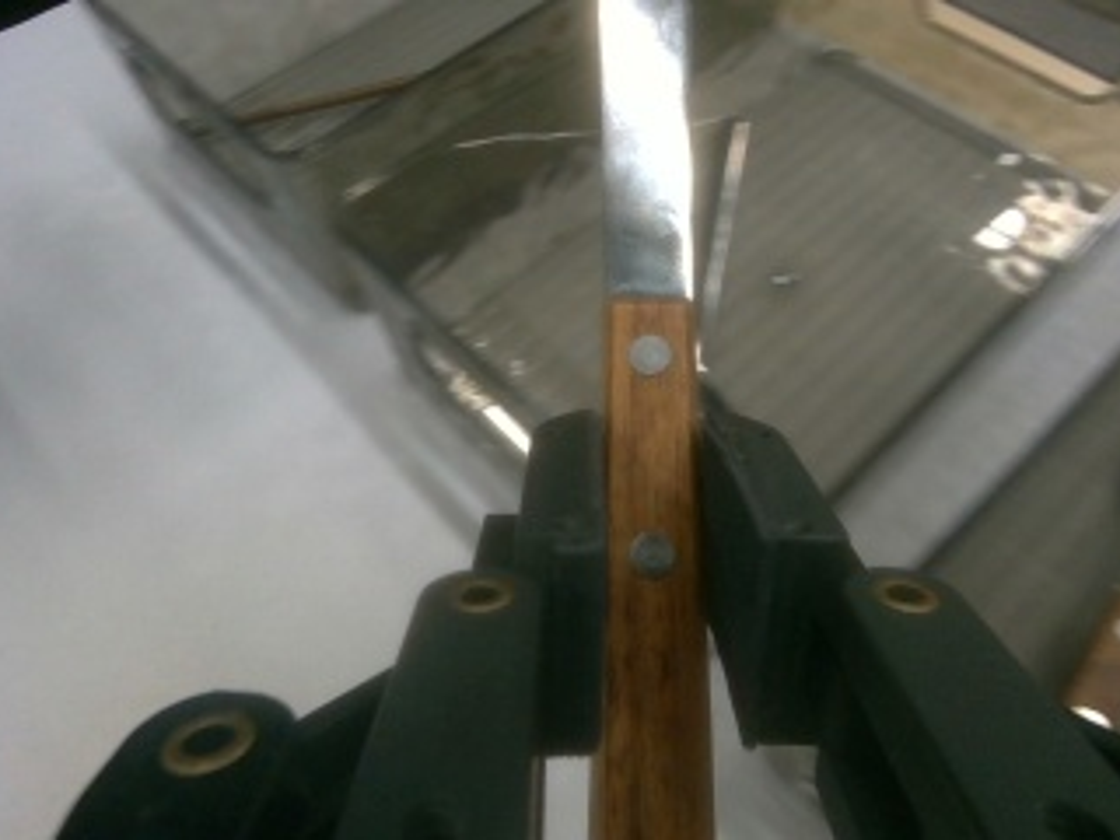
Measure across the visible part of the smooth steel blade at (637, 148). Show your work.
True size ~ 1.1 cm
Edge pixels: (603, 150), (687, 147)
Apparent size = sqrt((687 - 603)**2 + (150 - 147)**2) = 84 px
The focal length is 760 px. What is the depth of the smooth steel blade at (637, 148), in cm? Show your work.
Distance = focal length * true size / apparent size = 760 * 1.1 / 84 = 10.0 cm
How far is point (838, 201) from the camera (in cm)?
30.8
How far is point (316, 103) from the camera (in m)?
0.343
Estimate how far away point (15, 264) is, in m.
0.307
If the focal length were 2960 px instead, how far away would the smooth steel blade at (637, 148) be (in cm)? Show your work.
Distance = focal length * true size / apparent size = 2960 * 1.1 / 84 = 38.8 cm
